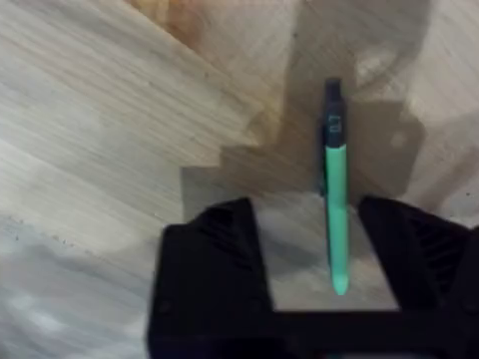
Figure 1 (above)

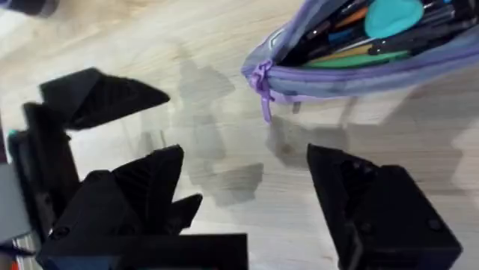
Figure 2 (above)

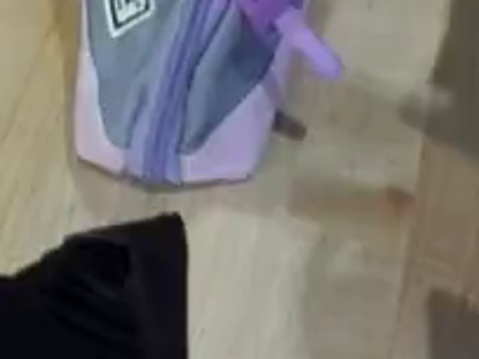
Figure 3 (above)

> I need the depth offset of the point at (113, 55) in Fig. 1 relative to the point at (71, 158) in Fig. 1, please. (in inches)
-1.0 inches.
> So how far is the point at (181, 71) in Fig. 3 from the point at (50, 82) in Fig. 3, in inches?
3.5 inches.
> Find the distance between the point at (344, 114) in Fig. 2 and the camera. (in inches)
11.2 inches.
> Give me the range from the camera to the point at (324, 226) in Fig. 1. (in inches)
8.6 inches.
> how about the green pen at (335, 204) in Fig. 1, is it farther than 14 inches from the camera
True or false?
False.
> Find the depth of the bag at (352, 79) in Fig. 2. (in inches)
7.4 inches.
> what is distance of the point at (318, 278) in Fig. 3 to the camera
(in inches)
12.4 inches.
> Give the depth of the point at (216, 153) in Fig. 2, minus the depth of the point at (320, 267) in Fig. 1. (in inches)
5.3 inches.
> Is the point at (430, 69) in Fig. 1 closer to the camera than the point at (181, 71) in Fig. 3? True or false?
True.
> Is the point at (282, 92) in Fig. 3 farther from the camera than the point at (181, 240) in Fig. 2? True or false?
True.
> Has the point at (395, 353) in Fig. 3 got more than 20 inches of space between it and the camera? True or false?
False.
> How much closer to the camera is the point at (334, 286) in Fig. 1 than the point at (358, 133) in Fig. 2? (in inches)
1.7 inches.
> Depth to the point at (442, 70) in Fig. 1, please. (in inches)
6.8 inches.
